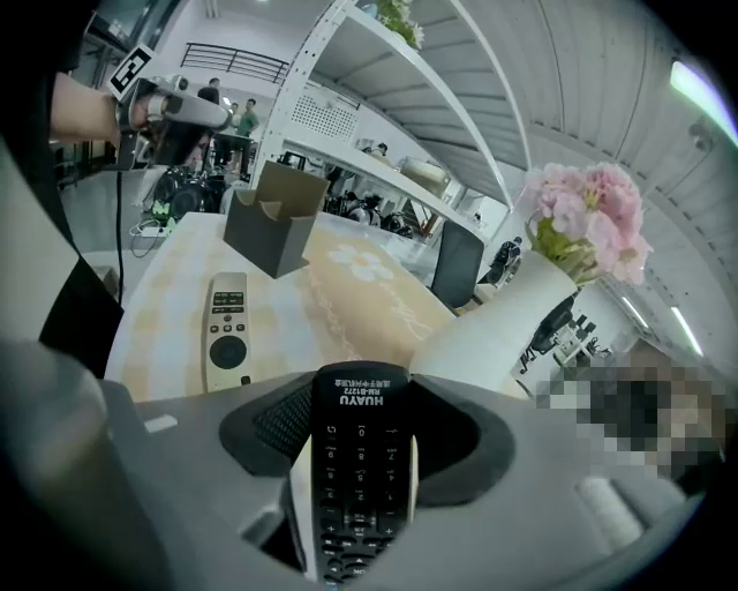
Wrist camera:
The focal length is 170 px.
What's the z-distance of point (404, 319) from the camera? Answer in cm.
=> 33.1 cm
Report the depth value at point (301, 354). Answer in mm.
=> 190 mm
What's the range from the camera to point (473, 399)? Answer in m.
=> 0.065 m
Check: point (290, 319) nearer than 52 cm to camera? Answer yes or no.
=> yes
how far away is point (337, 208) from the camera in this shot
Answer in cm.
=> 187.7 cm
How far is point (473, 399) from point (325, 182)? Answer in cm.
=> 30.9 cm
